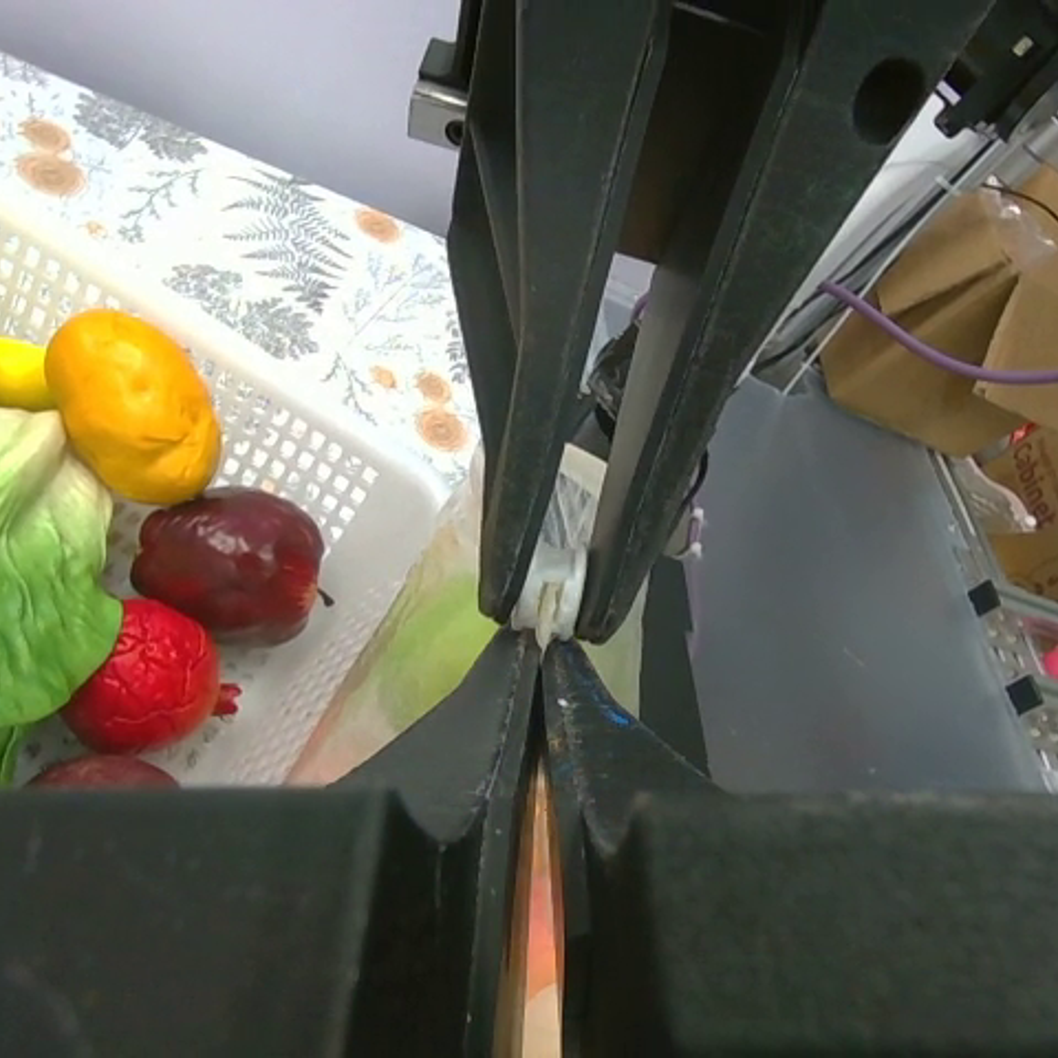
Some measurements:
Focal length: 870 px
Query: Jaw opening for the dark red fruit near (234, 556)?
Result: Looks like 3.2 inches.
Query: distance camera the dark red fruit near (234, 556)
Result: I'd say 15.3 inches.
